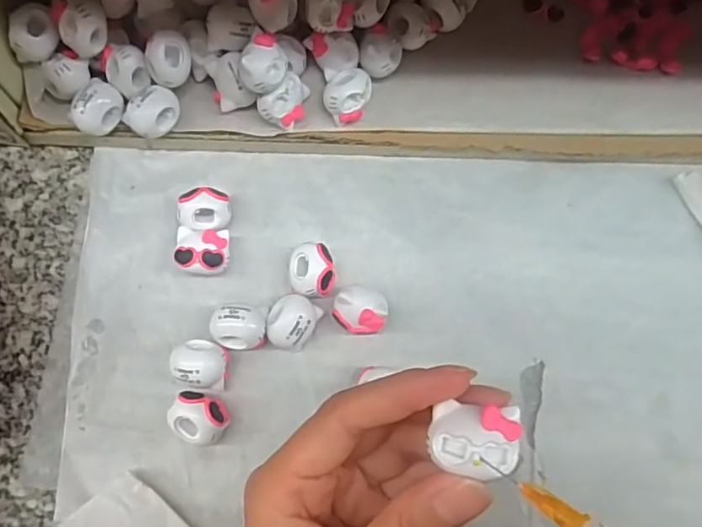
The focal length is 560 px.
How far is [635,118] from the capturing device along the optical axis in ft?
0.976

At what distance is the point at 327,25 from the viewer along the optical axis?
0.855 ft

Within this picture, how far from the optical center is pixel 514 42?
12.06 inches

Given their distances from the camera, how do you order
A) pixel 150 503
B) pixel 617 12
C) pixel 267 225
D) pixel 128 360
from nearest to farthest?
1. pixel 150 503
2. pixel 128 360
3. pixel 267 225
4. pixel 617 12

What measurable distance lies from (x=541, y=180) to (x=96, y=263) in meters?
0.228

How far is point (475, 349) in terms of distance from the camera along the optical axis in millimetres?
268

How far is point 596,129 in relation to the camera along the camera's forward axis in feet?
0.962

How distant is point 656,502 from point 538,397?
68 mm

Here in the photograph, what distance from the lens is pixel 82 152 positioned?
0.283m

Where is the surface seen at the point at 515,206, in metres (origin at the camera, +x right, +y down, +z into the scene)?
(0.084, -0.029, 0.293)

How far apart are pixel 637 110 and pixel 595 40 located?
0.044m

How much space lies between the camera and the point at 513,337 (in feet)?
0.892

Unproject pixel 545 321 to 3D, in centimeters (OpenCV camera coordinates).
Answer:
(9.5, 2.9, 28.0)

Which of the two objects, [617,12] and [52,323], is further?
[617,12]

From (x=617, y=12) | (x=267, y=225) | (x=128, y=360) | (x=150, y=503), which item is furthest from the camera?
(x=617, y=12)

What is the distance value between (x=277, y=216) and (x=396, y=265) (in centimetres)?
6.5

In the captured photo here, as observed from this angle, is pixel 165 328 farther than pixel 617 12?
No

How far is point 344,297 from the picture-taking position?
0.833ft

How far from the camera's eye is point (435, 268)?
0.905 feet

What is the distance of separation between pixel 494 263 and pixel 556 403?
0.072m

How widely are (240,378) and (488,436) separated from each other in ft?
0.450

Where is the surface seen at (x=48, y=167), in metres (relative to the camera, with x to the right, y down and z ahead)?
(-0.158, -0.050, 0.280)

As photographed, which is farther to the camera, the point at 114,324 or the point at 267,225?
the point at 267,225
